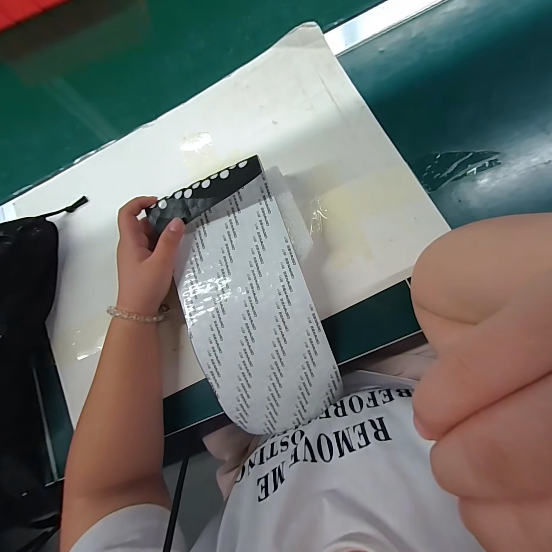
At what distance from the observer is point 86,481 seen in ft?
0.83

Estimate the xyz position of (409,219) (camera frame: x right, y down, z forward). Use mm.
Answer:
(150, -63, 308)

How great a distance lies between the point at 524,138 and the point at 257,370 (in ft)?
1.27

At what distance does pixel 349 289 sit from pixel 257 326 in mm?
110

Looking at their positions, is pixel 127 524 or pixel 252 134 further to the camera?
pixel 252 134

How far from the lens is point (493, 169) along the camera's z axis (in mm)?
305

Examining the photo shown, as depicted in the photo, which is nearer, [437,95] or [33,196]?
[437,95]

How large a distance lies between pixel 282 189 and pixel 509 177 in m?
0.25

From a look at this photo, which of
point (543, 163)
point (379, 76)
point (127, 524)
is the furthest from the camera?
point (379, 76)

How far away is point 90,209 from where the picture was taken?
1.210 ft

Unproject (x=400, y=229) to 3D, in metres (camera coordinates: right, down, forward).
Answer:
(0.140, -0.052, 0.308)

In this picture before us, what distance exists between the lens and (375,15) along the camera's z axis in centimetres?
35.1

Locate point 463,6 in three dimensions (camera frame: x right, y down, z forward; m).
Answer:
(0.231, -0.332, 0.335)

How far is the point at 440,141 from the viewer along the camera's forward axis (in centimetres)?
31.5

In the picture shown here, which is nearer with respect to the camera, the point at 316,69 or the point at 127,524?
the point at 127,524

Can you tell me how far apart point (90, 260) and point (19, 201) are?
0.13 metres

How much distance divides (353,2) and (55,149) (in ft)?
3.16

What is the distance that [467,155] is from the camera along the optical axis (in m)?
0.31

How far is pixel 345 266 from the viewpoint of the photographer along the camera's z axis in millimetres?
307

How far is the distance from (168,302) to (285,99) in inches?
11.81

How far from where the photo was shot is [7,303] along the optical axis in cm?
32.9

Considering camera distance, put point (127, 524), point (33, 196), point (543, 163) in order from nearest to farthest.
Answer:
point (127, 524) < point (543, 163) < point (33, 196)

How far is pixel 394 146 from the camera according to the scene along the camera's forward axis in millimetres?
321
